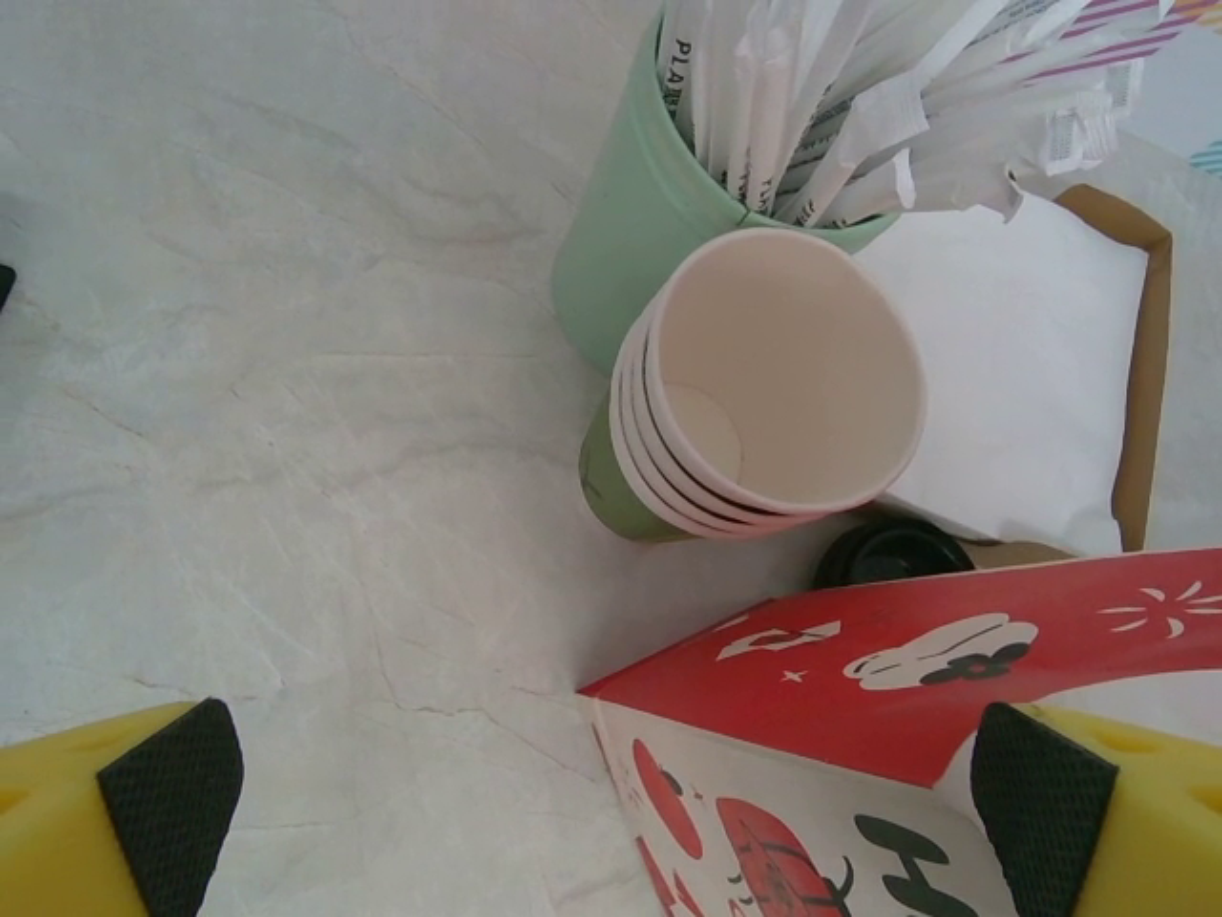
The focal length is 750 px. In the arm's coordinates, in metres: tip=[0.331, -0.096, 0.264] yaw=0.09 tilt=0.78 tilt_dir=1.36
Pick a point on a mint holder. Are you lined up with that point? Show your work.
Mint holder: pixel (621, 230)
Spot straight below the gripper: (445, 698)
Error right in the picture ≈ 0.048 m
Error up in the picture ≈ 0.168 m
Picture right, in the arm's axes = (cos(yaw), sin(yaw)) = (cos(0.09), sin(0.09)) = (0.996, 0.090)
Picture up, in the arm's axes = (-sin(yaw), cos(yaw)) = (-0.090, 0.996)
Move = error right × picture right + error up × picture up = 0.048 × (0.996, 0.090) + 0.168 × (-0.090, 0.996) = (0.033, 0.172) m
Goal = tip + move = (0.331, -0.096) + (0.033, 0.172) = (0.364, 0.076) m
Distance to move = √(0.033² + 0.172²) = 0.175 m
Lined up (within 0.02 m)? 0.175 ≥ 0.02, so no
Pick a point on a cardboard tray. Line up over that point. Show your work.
Cardboard tray: pixel (1140, 383)
Spot straight below the gripper: (445, 698)
Error right in the picture ≈ 0.353 m
Error up in the picture ≈ 0.156 m
Picture right, in the arm's axes = (cos(yaw), sin(yaw)) = (cos(0.09), sin(0.09)) = (0.996, 0.090)
Picture up, in the arm's axes = (-sin(yaw), cos(yaw)) = (-0.090, 0.996)
Move = error right × picture right + error up × picture up = 0.353 × (0.996, 0.090) + 0.156 × (-0.090, 0.996) = (0.338, 0.187) m
Goal = tip + move = (0.331, -0.096) + (0.338, 0.187) = (0.669, 0.091) m
Distance to move = √(0.338² + 0.187²) = 0.386 m
Lined up before the move (within 0.02 m)? 0.386 ≥ 0.02, so no
